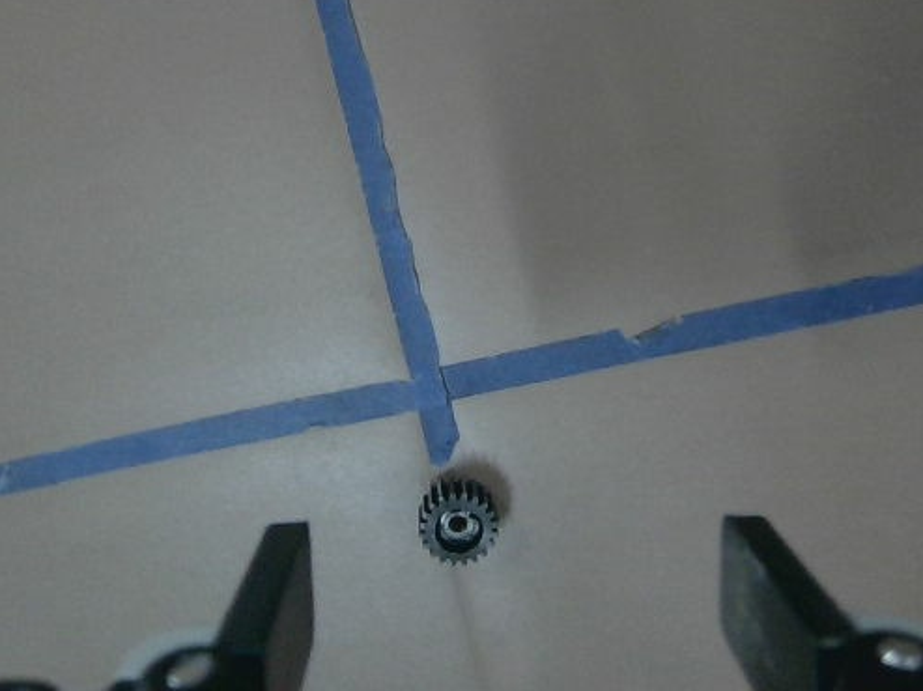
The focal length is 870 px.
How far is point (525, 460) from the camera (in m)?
0.242
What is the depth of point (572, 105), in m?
0.226
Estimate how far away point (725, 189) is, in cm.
22.4
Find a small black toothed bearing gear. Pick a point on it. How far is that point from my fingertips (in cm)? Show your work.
Where the fingertips would meet: at (512, 555), depth ~ 16.0 cm
Small black toothed bearing gear: at (458, 518), depth ~ 24.3 cm
Forward = object depth - fingertip depth = 24.3 - 16.0 = 8.3 cm
Right of the fingertips ~ -0.9 cm
Down from the fingertips ~ 2.0 cm
Total distance = sqrt(forward**2 + right**2 + down**2) = sqrt(8.3**2 + (-0.9)**2 + 2.0**2) = 8.6 cm
